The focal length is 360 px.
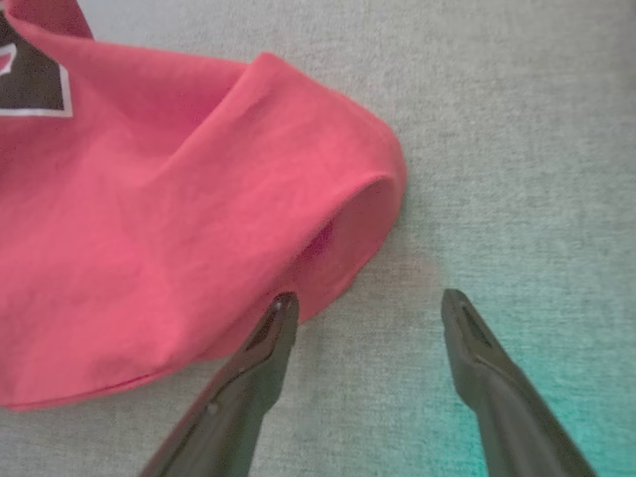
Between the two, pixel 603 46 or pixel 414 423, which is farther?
pixel 603 46

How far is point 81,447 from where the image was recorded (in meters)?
0.14

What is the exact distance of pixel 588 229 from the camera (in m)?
0.10

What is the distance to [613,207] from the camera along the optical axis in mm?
101

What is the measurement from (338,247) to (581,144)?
8.9 cm

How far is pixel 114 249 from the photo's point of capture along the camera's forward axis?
0.13 m

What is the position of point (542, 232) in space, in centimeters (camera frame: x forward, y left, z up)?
(10.5, -7.1, 0.2)

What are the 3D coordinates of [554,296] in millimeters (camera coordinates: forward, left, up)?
(97, -71, -17)

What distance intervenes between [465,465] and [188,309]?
91mm

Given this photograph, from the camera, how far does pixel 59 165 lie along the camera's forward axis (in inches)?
5.85

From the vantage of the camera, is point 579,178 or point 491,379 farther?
point 579,178

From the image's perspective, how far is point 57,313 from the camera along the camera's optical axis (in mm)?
127

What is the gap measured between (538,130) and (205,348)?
0.13m

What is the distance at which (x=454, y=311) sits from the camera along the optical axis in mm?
90

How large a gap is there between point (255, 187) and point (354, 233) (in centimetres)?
3.3

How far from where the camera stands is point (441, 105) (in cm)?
13.6

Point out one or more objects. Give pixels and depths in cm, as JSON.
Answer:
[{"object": "garment", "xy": [118, 238], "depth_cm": 12.9}]

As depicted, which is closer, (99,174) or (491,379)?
(491,379)
